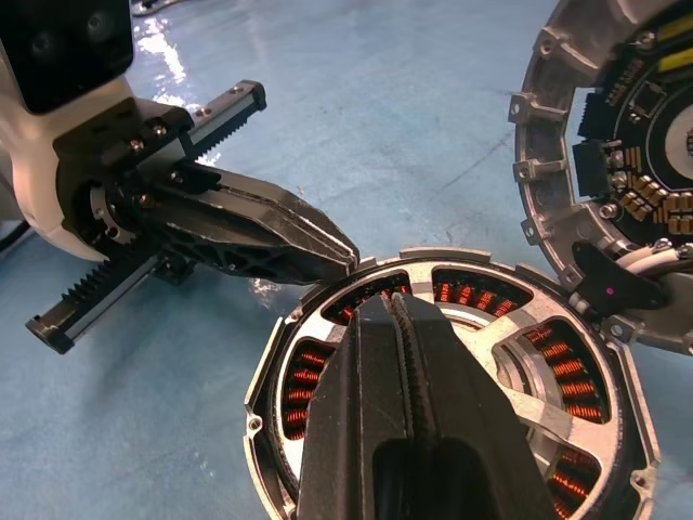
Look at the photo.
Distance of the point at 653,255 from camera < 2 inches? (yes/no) no
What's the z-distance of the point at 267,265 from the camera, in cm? It's 13.8 centimeters away.
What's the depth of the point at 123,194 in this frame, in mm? 141 millimeters.
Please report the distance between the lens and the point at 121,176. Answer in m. 0.137 meters or so.
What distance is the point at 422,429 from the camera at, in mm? Close to 61 millimeters.
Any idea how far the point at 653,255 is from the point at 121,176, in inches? roughly 6.1 inches
